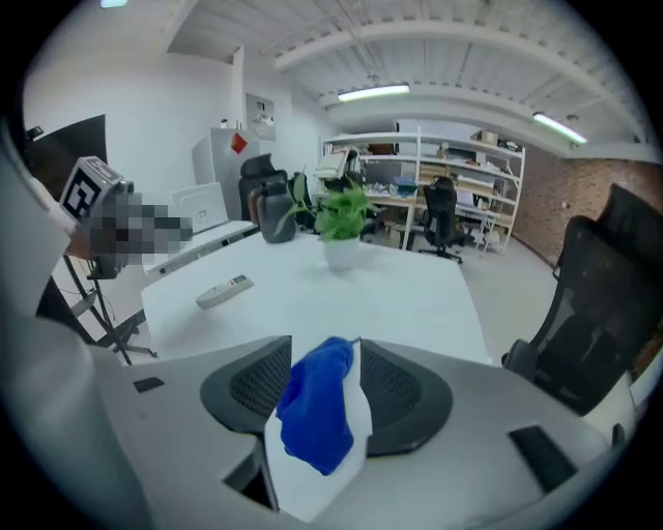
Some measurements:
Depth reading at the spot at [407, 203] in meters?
I'd estimate 1.79 m.
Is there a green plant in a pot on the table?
Yes, there is.
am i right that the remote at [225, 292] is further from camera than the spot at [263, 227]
No
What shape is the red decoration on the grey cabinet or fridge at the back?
A diamond.
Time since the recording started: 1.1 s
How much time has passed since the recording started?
1.1 s have passed since the recording started.
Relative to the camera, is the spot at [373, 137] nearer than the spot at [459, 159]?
No
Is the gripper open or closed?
Closed on a blue cloth.
